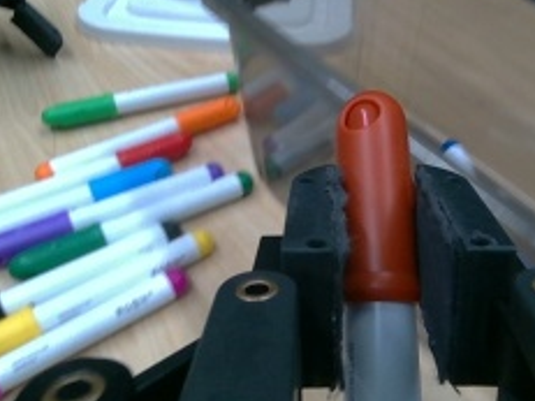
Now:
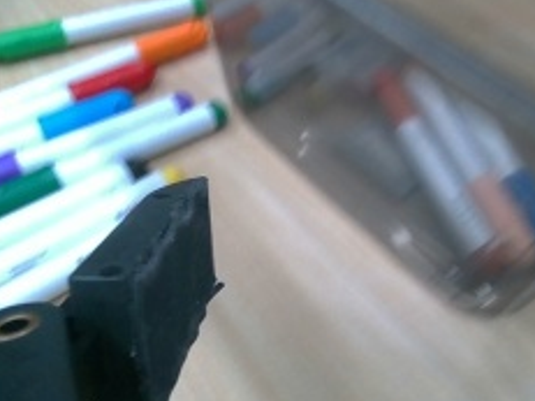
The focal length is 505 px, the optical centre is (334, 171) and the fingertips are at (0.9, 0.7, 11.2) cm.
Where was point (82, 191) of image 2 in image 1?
[123, 248]
